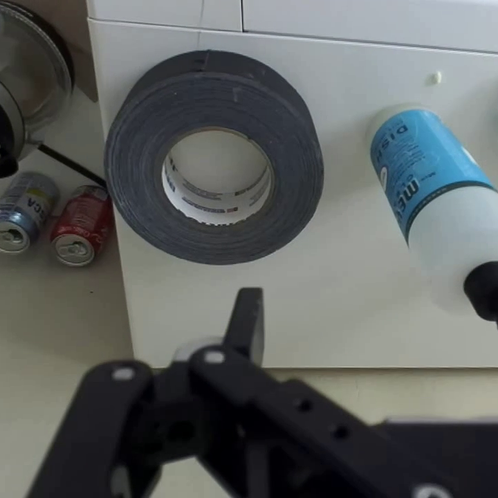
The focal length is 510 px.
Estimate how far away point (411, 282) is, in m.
0.496
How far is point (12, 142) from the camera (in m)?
0.496
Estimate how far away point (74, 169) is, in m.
0.711
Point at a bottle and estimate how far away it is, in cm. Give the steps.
Location: (474, 247)
Opposite edges: (411, 252), (494, 188)
Span in the image = sqrt((494 - 411)^2 + (252 - 188)^2) = 105 px
Real span ≈ 5.7 cm
Depth = focal length * real span / span in the image = 510 * 5.7 / 105 = 27.7 cm
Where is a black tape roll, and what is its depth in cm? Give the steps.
Location: (210, 90)
Opposite edges: (105, 157), (321, 157)
Span in the image = 321 - 105 = 216 px
Real span ≈ 14.6 cm
Depth = focal length * real span / span in the image = 510 * 14.6 / 216 = 34.5 cm
